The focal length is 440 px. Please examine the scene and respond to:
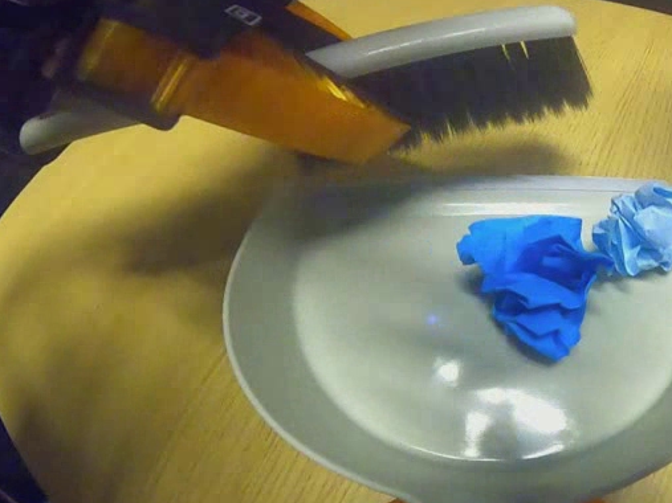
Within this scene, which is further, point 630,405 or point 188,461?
point 188,461

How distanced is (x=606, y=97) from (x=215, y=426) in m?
0.327

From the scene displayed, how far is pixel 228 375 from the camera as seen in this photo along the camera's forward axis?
198mm

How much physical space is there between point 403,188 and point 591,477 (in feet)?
0.510

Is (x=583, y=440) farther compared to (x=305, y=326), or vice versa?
(x=305, y=326)

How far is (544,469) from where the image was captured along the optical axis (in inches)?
4.30

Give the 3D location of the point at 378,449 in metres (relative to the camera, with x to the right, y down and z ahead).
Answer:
(0.011, 0.074, 0.133)

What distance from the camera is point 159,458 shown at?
182 millimetres

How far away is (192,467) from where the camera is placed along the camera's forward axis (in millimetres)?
173

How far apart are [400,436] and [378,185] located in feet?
0.411

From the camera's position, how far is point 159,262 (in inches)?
10.82

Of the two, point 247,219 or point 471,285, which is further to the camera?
point 247,219

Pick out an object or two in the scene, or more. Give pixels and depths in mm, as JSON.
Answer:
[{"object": "light blue paper wad", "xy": [650, 227], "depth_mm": 134}, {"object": "dark blue paper wad", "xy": [533, 273], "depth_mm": 142}, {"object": "grey dustpan", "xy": [390, 332], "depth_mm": 165}]

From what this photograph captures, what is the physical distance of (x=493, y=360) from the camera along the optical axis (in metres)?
0.144

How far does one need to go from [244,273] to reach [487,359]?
0.334 feet

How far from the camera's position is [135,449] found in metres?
0.190

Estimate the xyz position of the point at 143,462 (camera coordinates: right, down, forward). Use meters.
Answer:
(-0.109, 0.108, 0.183)

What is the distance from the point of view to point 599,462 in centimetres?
10.1
